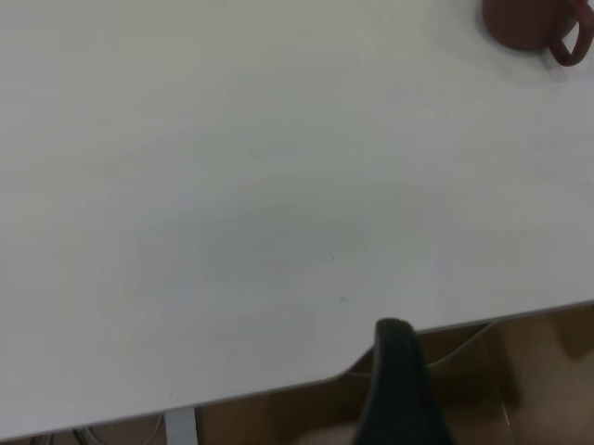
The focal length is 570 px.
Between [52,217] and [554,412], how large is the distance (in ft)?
4.160

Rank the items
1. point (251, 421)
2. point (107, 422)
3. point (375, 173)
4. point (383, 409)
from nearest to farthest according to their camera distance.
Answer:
1. point (383, 409)
2. point (107, 422)
3. point (375, 173)
4. point (251, 421)

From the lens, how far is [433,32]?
58.1 centimetres

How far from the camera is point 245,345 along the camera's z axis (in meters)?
0.473

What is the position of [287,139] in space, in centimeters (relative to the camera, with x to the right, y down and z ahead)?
(-1.5, -8.6, 54.1)

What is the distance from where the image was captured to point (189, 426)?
1355 mm

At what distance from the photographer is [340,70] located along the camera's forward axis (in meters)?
0.567

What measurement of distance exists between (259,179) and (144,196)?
0.349 feet

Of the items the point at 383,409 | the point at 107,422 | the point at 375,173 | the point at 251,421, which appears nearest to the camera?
the point at 383,409

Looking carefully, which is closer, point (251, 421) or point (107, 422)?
point (107, 422)

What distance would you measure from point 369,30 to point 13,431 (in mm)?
488

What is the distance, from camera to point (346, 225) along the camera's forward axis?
50.8 centimetres

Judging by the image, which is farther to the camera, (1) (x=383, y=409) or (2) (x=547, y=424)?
(2) (x=547, y=424)

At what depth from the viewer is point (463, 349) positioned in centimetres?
142.7

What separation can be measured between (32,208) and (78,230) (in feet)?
0.165

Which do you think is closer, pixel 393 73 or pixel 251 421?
pixel 393 73

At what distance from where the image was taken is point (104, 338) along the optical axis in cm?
47.7

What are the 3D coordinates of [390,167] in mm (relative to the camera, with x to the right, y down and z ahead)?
(81, -58, 528)

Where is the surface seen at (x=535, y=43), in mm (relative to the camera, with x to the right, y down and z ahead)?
(222, -179, 552)

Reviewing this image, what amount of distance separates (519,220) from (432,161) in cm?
9.2

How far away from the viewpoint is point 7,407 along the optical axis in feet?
1.507

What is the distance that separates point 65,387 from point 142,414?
6.7cm

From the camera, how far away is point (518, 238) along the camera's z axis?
50.1cm
